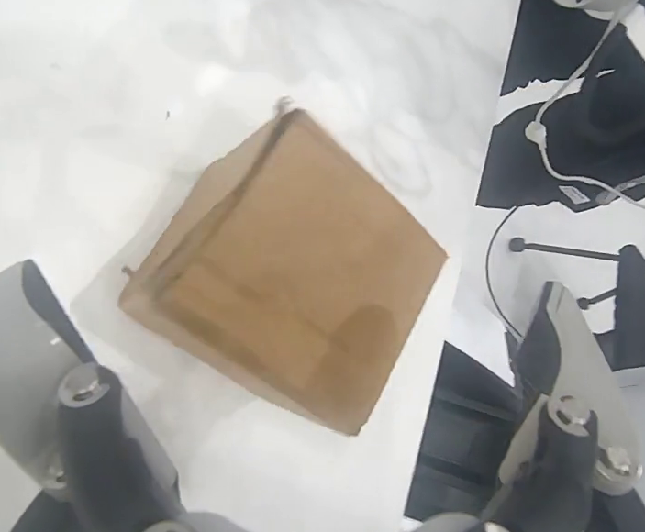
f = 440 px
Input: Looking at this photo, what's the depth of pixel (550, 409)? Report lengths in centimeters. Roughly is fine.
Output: approx. 8 centimeters
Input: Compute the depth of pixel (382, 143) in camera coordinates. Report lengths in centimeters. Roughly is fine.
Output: approx. 30 centimeters
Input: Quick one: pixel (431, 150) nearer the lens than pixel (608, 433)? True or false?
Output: false
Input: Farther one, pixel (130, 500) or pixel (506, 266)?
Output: pixel (506, 266)
